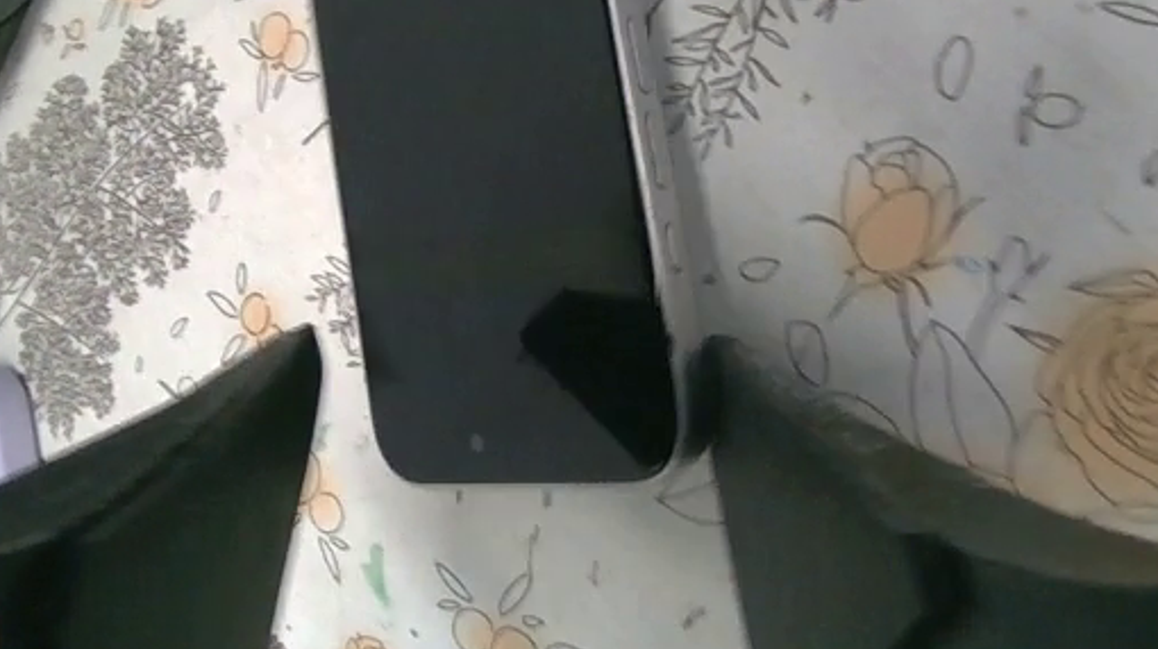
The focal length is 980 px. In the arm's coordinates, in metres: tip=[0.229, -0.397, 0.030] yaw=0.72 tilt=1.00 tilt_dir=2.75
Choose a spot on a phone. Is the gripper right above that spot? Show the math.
Phone: at (514, 234)
Spot straight below the gripper: (540, 349)
Offset right in the picture ~ -0.005 m
Offset up in the picture ~ 0.018 m
Picture right, in the arm's axes = (cos(yaw), sin(yaw)) = (cos(0.72), sin(0.72)) = (0.752, 0.659)
Picture up, in the arm's axes = (-sin(yaw), cos(yaw)) = (-0.659, 0.752)
Move = offset right * picture right + offset up * picture up = -0.005 * (0.752, 0.659) + 0.018 * (-0.659, 0.752) = (-0.016, 0.010) m
New position = tip + move = (0.229, -0.397) + (-0.016, 0.010) = (0.213, -0.387) m
Length of the move = sqrt((-0.016)**2 + 0.010**2) = 0.019 m
Lined up (within 0.02 m)? 0.019 < 0.02, so yes
